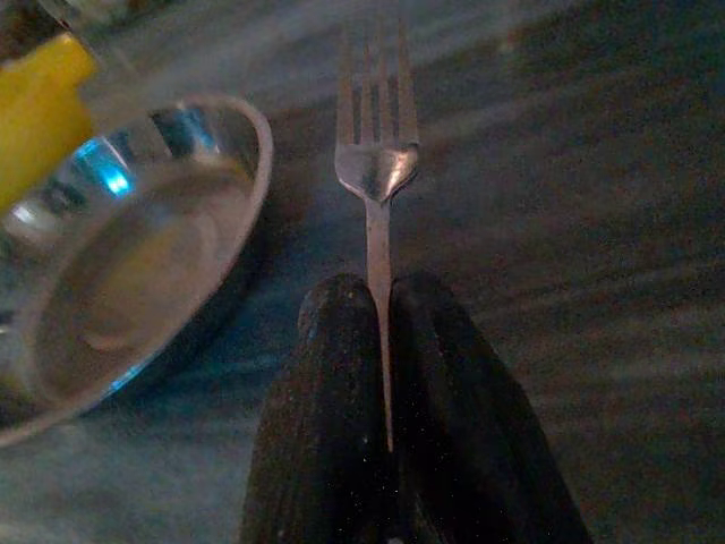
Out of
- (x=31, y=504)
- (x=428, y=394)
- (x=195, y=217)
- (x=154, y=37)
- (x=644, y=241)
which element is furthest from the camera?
(x=154, y=37)

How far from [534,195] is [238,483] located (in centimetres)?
11.7

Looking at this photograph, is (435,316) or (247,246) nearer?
(435,316)

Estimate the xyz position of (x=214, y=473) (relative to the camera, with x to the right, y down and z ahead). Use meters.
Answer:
(-0.040, 0.057, 0.126)

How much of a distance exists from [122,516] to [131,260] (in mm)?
105

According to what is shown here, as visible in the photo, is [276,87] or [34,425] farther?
[276,87]

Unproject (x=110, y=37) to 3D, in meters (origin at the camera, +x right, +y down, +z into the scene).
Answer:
(-0.233, -0.210, 0.429)

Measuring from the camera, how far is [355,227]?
6.19 inches

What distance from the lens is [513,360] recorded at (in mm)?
113

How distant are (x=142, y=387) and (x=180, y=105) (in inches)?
4.78

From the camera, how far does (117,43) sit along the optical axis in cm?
41.2

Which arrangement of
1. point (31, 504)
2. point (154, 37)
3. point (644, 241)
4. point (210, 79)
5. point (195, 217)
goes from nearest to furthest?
1. point (644, 241)
2. point (31, 504)
3. point (195, 217)
4. point (210, 79)
5. point (154, 37)

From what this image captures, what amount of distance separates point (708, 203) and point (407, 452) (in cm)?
10.3

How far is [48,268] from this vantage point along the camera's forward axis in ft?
0.69

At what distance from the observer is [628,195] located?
0.13 m

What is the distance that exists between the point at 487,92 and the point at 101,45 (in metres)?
0.41

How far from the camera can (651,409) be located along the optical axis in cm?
9.6

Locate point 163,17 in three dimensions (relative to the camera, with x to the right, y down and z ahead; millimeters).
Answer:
(-173, -216, 405)

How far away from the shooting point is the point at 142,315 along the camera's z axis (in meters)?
0.18

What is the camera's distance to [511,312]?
0.12 m

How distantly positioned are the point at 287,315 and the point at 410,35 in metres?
0.15

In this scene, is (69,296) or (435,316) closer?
(435,316)

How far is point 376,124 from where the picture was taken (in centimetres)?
15.4
